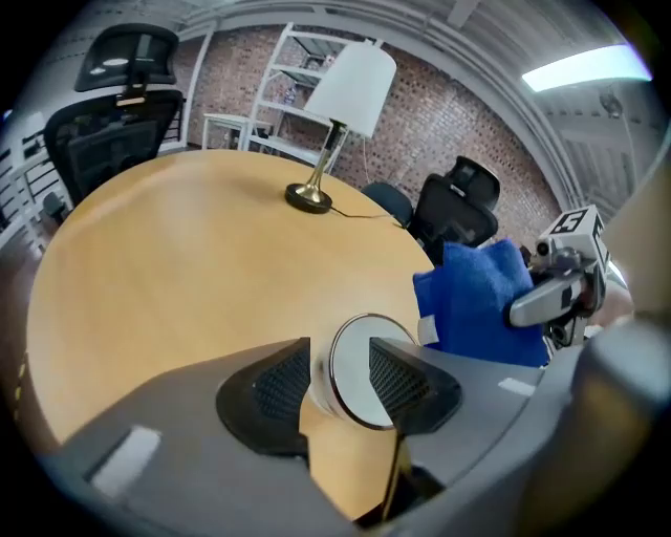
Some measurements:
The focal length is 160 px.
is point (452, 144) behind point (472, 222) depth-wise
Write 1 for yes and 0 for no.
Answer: 1
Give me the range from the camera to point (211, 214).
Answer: Point (211, 214) sits about 9.4 inches away.
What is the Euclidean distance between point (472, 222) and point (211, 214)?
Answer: ~37.8 inches
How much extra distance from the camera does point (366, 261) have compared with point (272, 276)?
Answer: by 4.5 inches
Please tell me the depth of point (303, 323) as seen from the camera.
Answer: Approximately 7.3 inches.
